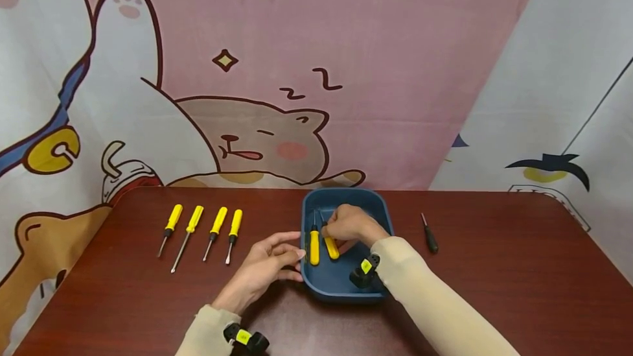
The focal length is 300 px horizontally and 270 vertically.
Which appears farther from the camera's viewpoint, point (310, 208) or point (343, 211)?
point (310, 208)

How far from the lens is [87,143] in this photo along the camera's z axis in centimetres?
55.0

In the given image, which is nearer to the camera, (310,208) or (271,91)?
(271,91)

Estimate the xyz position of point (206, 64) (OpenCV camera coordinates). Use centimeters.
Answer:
(-17.9, -20.4, 46.9)

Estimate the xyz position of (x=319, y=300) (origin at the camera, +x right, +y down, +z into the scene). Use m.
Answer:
(0.003, 0.228, 0.533)

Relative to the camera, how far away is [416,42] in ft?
1.484

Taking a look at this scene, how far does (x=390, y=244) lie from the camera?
454mm

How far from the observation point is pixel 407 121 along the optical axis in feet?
1.873

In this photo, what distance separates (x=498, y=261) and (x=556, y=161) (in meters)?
0.269

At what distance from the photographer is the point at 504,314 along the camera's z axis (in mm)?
517

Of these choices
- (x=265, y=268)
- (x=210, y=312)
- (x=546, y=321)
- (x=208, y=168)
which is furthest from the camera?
(x=208, y=168)

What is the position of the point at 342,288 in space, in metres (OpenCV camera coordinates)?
(0.042, 0.205, 0.534)

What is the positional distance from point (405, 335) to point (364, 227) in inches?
7.48

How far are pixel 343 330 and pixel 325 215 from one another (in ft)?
0.789

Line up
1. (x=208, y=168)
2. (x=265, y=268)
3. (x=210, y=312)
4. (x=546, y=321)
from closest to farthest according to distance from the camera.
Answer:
(x=210, y=312)
(x=265, y=268)
(x=546, y=321)
(x=208, y=168)

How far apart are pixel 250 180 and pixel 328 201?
0.651 feet

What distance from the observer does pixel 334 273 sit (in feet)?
1.857

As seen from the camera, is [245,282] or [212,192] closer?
[245,282]

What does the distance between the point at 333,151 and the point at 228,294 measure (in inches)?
13.79

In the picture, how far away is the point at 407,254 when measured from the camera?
43.9cm

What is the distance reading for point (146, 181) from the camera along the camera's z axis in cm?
71.9

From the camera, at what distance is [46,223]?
0.500m

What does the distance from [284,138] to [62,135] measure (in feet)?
1.264
